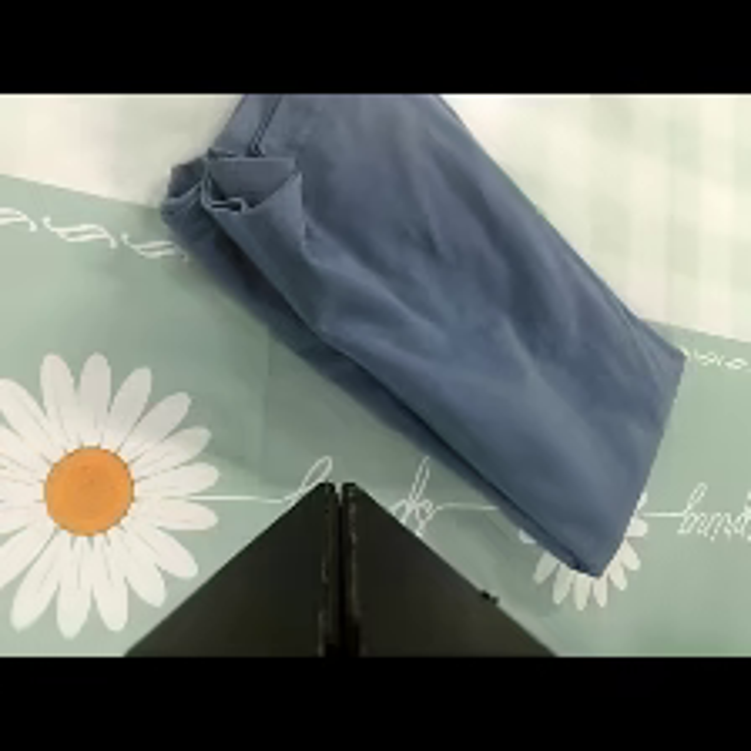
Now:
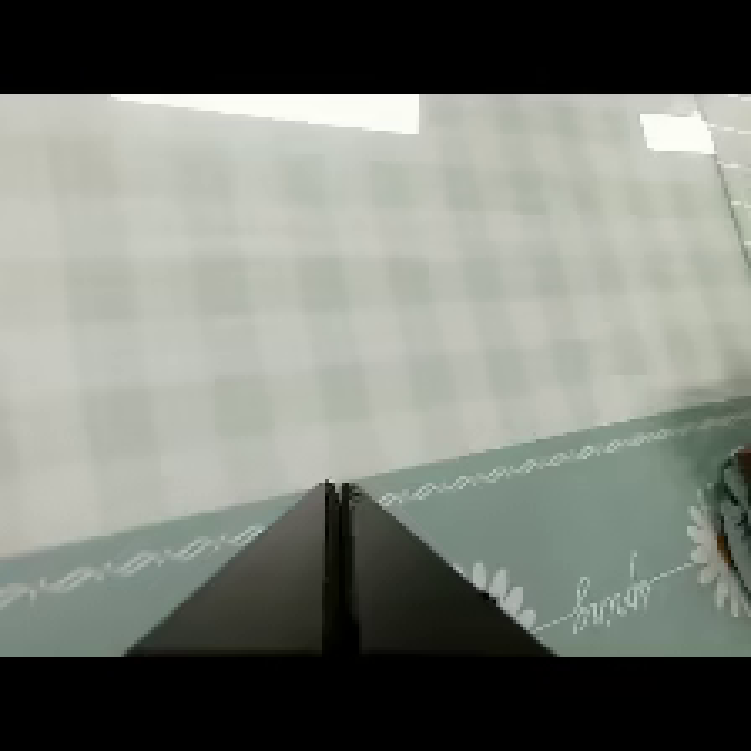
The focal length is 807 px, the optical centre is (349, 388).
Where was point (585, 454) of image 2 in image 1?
[736, 364]
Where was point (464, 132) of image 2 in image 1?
out of view
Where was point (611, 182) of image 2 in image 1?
out of view
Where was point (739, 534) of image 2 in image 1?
out of view
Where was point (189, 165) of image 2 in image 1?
out of view
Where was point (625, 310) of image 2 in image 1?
out of view
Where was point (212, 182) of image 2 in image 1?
out of view
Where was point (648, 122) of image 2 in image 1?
out of view
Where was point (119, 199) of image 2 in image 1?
out of view
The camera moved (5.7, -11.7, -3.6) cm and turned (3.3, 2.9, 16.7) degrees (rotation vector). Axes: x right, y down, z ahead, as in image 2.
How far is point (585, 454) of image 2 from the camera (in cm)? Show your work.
Match in image 1: (736, 364)
Lens distortion: small
With the camera's turn undone = (736, 364) rotated by (-3.3, -2.9, -16.7) degrees = (670, 308)
Shift in y = 308 - 454 = -146 px
Pixels from centre = 308 - 388 = -80 px
Depth = (focal length * move down - pixels from centre * move ahead) / shift = (807 * (-11.7) - (-80) * (-3.6)) / (-146) = (-9441.9 - 288) / (-146) = -9729.9 / (-146) = 66.6 cm
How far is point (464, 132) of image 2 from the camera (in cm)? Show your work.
Match in image 1: out of view, so can't triangulate
Estimated depth ≈ 69.8 cm
